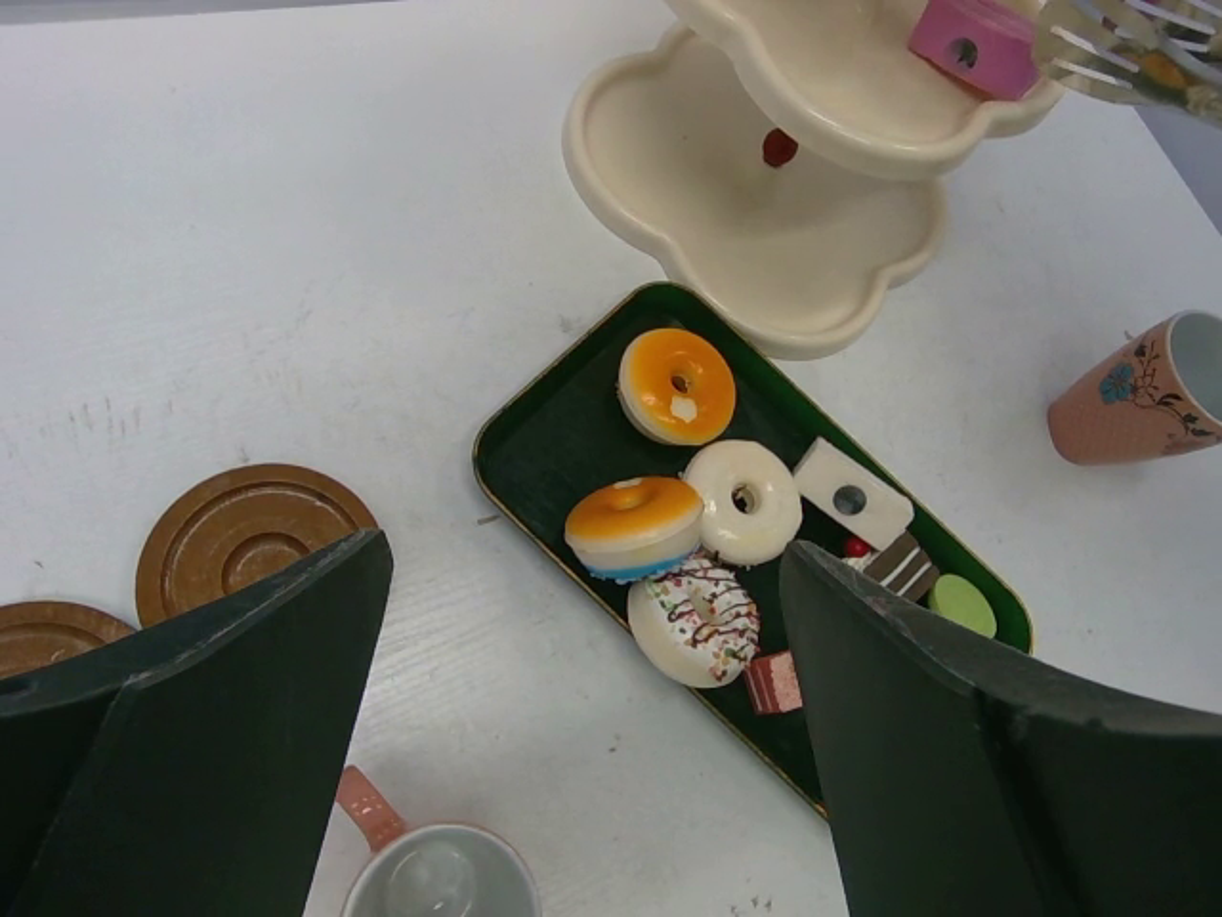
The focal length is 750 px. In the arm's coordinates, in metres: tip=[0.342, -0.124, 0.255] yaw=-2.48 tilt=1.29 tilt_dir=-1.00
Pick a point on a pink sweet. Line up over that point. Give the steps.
Pink sweet: at (961, 39)
Spot straight below the gripper: (462, 682)
Gap right in the image: about 0.216 m
Gap up in the image: about 0.318 m
Image right, in the arm's axes = (cos(yaw), sin(yaw)) = (cos(-2.48), sin(-2.48)) = (-0.789, -0.614)
Image up, in the arm's axes = (-sin(yaw), cos(yaw)) = (0.614, -0.789)
Move = gap right * image right + gap up * image up = 0.216 * (-0.789, -0.614) + 0.318 * (0.614, -0.789) = (0.025, -0.384) m
Target = tip + move = (0.342, -0.124) + (0.025, -0.384) = (0.367, -0.508) m
Length of the move = sqrt(0.025^2 + (-0.384)^2) = 0.385 m
Lined up before moving (within 0.02 m)? 0.385 >= 0.02, so no
